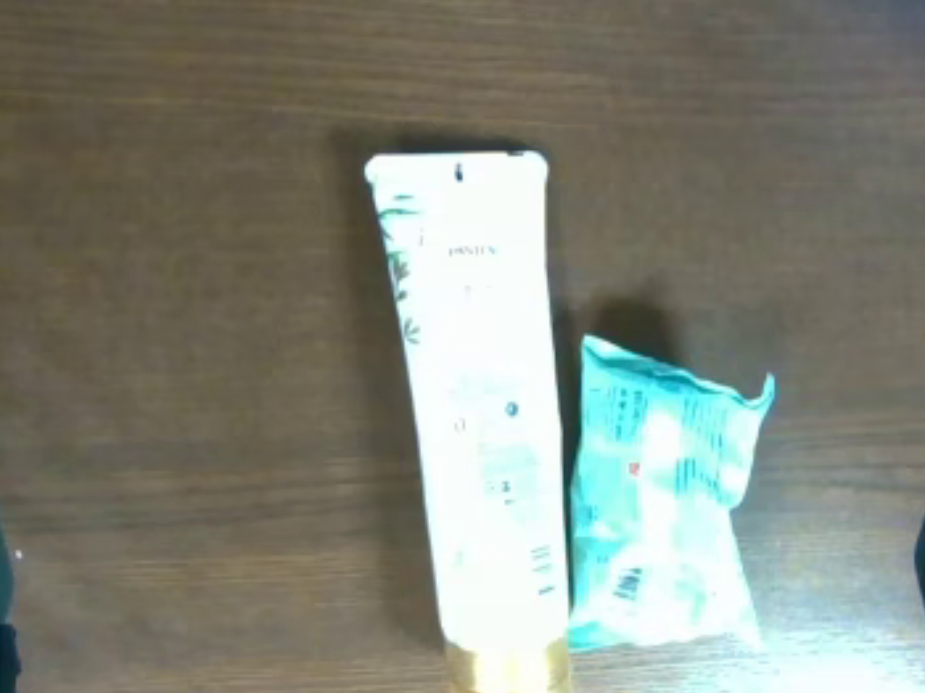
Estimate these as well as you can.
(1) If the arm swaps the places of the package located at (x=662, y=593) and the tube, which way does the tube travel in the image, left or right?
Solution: right
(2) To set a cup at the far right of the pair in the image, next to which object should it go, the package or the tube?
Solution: the package
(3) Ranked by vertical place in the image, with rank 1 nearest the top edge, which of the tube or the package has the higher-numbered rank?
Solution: the package
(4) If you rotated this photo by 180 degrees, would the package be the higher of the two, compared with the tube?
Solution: yes
